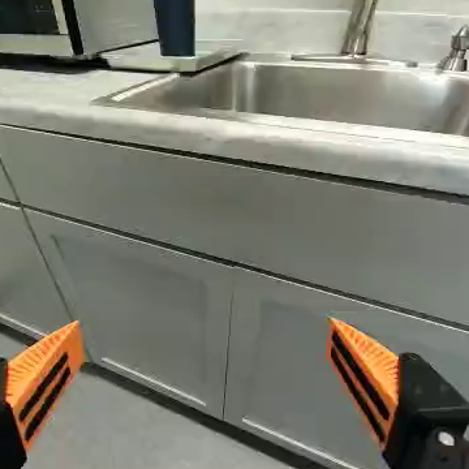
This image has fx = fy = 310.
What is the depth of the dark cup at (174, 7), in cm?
60.5
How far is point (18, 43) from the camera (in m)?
0.634
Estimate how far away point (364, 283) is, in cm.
41.0
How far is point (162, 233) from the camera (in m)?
0.504
